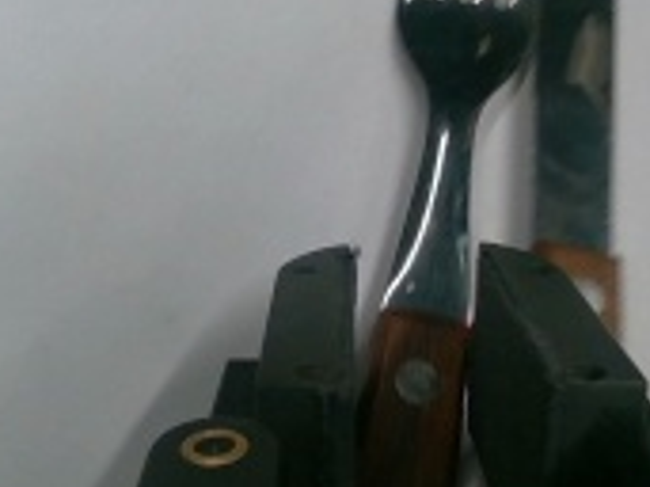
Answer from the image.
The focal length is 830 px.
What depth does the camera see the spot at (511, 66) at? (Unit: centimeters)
The depth is 14.0 centimetres.
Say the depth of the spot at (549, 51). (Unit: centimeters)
The depth is 14.2 centimetres.
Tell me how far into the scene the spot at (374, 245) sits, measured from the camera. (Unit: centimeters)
12.4 centimetres.
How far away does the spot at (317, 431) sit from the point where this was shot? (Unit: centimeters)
7.3 centimetres, roughly.
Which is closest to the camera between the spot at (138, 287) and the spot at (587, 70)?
The spot at (138, 287) is closer.
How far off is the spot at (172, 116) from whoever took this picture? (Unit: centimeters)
Its depth is about 13.3 centimetres.
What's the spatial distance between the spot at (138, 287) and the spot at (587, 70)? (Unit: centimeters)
About 8.3 centimetres apart.
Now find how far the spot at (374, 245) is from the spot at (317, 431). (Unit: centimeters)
It comes to 5.5 centimetres.
